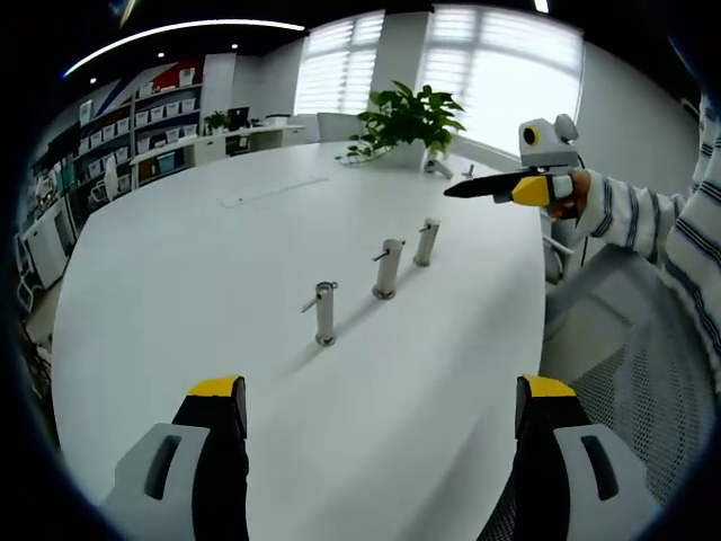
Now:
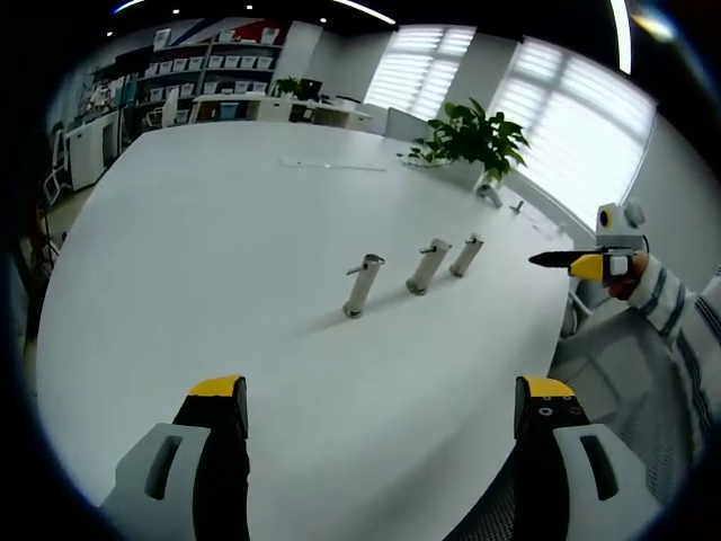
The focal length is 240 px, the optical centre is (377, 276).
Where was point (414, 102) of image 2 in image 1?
[342, 99]
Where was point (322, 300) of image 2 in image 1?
[294, 336]
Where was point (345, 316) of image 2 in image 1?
[319, 346]
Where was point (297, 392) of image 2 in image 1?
[297, 433]
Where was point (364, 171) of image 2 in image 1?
[306, 187]
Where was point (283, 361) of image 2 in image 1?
[274, 408]
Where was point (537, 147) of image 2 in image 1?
[473, 107]
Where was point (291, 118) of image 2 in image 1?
[228, 152]
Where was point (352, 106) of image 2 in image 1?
[283, 122]
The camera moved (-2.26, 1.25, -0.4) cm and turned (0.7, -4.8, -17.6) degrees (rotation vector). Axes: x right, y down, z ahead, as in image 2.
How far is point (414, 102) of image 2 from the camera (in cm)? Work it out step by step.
Same point in image 1: (342, 99)
Lens distortion: too large to triangulate
Estimated depth ≈ 281.9 cm
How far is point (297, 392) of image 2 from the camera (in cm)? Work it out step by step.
Same point in image 1: (297, 433)
Lens distortion: too large to triangulate
Estimated depth ≈ 14.9 cm
